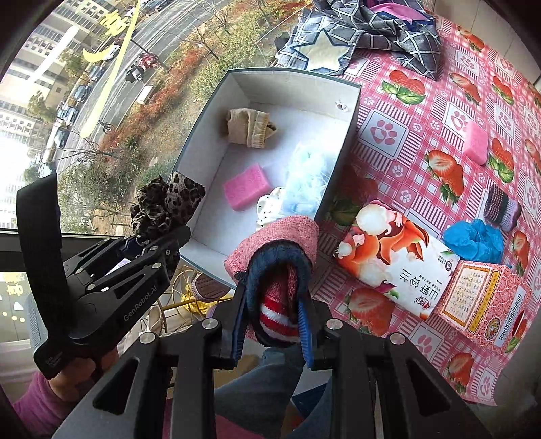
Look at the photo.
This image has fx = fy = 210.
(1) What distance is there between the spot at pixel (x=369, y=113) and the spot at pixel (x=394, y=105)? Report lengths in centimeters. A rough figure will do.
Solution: 5 cm
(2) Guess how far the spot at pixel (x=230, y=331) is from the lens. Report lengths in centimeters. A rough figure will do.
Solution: 8 cm
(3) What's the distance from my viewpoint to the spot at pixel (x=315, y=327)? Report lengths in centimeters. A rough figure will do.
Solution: 8 cm
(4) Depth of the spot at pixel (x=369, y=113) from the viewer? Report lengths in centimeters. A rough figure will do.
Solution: 28 cm
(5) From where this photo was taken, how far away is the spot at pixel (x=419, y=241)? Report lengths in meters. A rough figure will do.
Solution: 0.20 m
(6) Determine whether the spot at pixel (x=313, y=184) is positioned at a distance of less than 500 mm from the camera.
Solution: Yes
